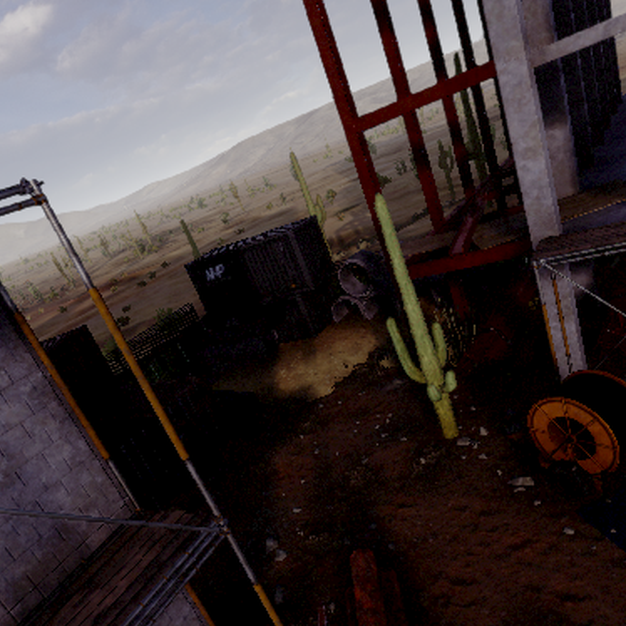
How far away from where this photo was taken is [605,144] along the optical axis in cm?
2217

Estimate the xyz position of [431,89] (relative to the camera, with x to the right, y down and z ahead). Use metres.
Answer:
(2.70, -4.93, 13.12)

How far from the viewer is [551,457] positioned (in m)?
10.6

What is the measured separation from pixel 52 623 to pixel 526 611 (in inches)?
279

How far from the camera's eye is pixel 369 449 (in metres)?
14.4

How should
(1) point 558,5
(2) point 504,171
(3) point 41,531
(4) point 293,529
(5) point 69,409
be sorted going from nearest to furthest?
1. (3) point 41,531
2. (5) point 69,409
3. (4) point 293,529
4. (1) point 558,5
5. (2) point 504,171

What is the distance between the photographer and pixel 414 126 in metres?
17.6

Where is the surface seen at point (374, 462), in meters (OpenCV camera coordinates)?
(1.61, 3.98, 13.53)

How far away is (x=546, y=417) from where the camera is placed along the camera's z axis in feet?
33.7

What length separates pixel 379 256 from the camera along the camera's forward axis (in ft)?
73.5

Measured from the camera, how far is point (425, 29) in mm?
20226

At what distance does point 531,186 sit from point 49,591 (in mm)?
12184

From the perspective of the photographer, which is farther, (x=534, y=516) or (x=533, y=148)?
(x=533, y=148)

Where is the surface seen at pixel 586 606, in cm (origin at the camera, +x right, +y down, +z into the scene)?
(434, 467, 783)

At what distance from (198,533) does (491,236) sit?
11.7 metres

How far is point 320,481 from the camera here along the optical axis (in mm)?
13792

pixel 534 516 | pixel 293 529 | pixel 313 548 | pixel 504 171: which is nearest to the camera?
pixel 534 516

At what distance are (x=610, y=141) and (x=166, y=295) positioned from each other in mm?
58483

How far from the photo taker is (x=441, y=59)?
20.3 m

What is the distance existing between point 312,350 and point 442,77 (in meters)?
11.1

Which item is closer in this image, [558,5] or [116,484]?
[116,484]

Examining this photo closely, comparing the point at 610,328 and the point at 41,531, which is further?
the point at 610,328

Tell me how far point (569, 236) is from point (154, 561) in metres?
10.8
